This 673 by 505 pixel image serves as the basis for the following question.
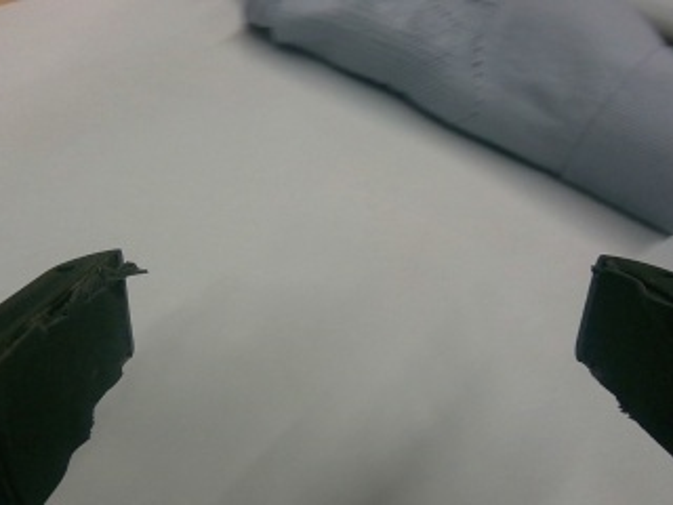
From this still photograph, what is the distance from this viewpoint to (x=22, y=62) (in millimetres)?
257

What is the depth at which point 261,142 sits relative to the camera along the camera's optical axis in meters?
0.228

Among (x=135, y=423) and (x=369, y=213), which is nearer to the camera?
(x=135, y=423)

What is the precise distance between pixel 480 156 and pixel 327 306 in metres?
0.122

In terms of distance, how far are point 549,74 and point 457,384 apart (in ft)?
0.511

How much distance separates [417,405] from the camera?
0.148 m

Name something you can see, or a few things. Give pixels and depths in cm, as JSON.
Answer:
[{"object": "cloth", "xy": [539, 95], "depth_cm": 22.1}]

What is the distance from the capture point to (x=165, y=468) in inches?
5.03

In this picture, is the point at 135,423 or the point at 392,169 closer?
the point at 135,423

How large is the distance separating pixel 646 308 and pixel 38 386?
0.094 meters

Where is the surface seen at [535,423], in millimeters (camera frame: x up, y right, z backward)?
(-54, 63, -148)

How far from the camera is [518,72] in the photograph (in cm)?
22.5

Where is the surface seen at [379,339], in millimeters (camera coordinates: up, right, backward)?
(-31, 15, -162)

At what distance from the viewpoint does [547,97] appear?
220 millimetres

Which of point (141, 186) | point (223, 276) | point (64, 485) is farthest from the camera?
point (141, 186)

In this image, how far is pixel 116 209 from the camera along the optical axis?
0.190 m

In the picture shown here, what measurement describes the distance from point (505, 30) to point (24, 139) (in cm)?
24.1

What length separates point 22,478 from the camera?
5.8 cm
